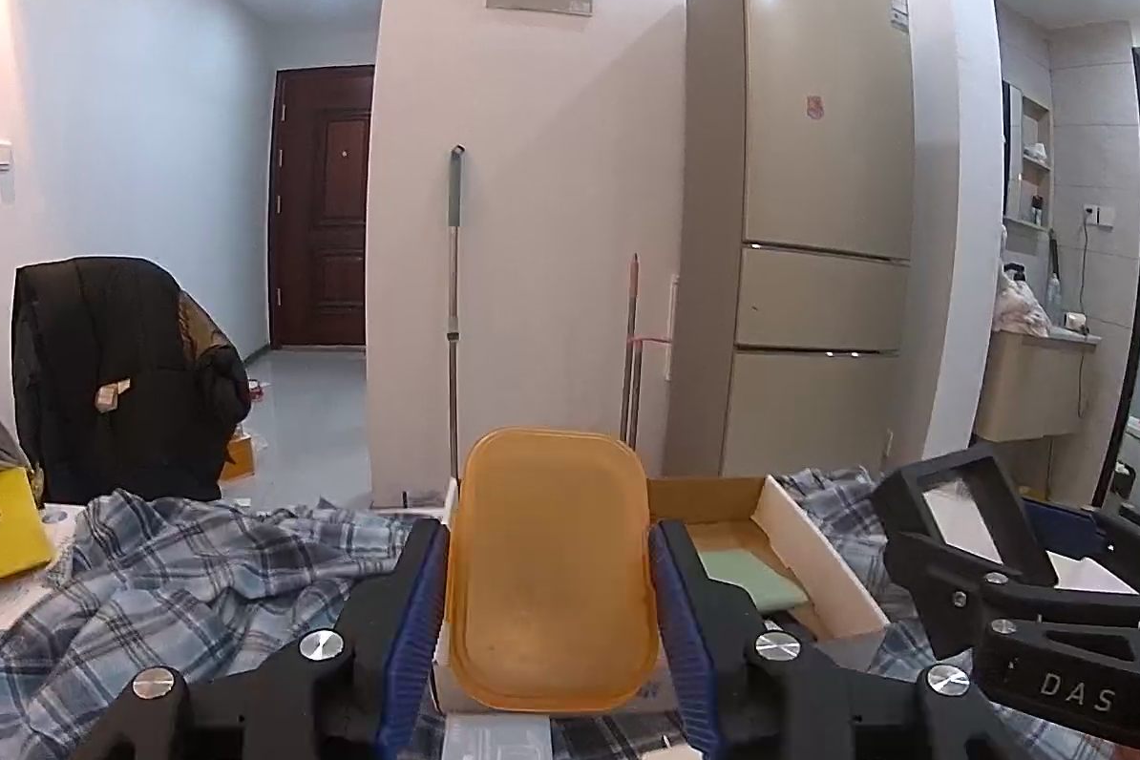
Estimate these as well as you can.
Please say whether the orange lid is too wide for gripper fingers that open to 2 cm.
Yes.
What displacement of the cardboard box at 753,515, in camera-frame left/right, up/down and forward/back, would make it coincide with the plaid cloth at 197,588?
Left: 37.3 cm / down: 1.9 cm / back: 14.5 cm.
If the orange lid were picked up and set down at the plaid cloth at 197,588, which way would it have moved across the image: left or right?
Left.
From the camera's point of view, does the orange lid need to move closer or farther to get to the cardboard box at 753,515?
Farther.
